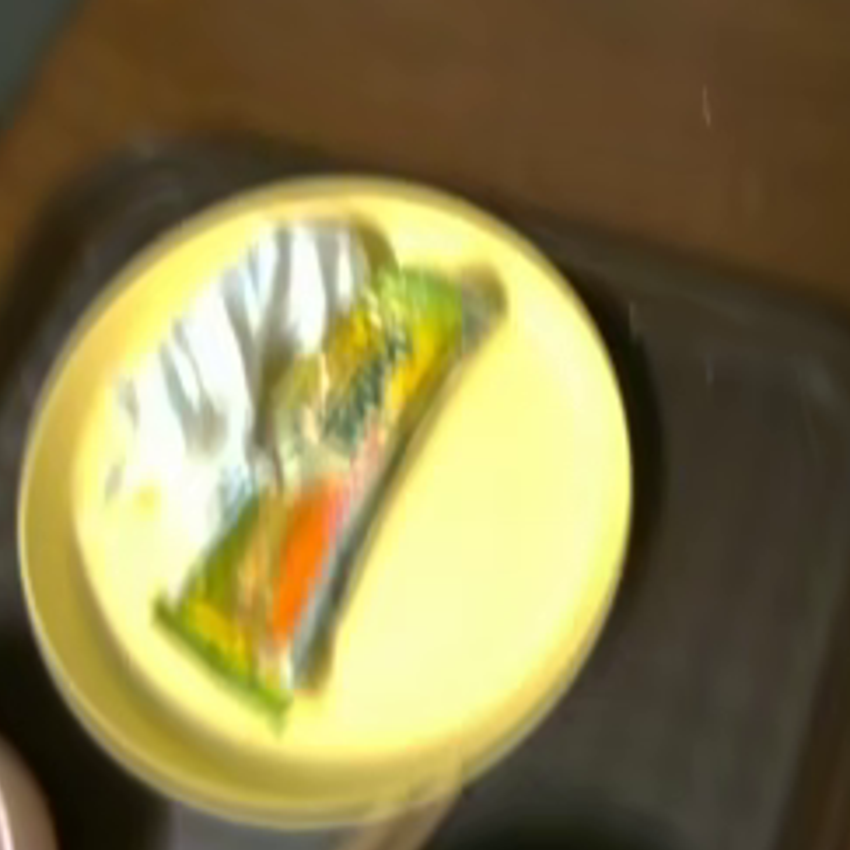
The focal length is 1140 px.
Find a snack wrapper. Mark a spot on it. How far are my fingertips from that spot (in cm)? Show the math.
Where the fingertips would meet: at (448, 722), depth ≈ 9.5 cm
Snack wrapper: at (246, 613), depth ≈ 33.6 cm
Forward = object depth - fingertip depth = 33.6 - 9.5 = 24.1 cm
Right of the fingertips ≈ -6.0 cm
Down from the fingertips ≈ 5.6 cm
Distance = sqrt(forward^2 + right^2 + down^2) = sqrt(24.1^2 + (-6.0)^2 + 5.6^2) = 25.5 cm
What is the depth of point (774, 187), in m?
0.362
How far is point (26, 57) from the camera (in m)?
0.431
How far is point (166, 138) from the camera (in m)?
0.409
